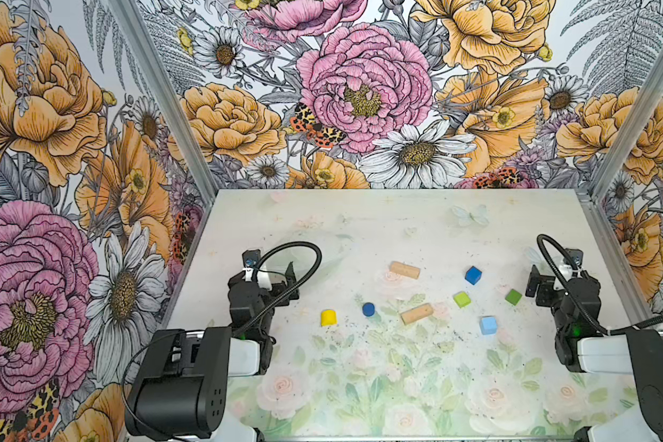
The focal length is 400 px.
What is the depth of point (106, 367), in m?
0.804
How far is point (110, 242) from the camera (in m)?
0.815
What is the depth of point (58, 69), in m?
0.683
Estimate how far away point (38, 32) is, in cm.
64.4
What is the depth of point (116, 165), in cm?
83.4
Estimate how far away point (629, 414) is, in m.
0.573
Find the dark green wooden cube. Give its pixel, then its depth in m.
(514, 296), 1.009 m
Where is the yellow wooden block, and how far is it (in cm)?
(328, 317), 96.0 cm
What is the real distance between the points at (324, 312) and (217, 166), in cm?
56.3
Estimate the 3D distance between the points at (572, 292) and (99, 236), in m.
0.901
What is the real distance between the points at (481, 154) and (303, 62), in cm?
54.6
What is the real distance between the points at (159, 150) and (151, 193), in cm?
11.4
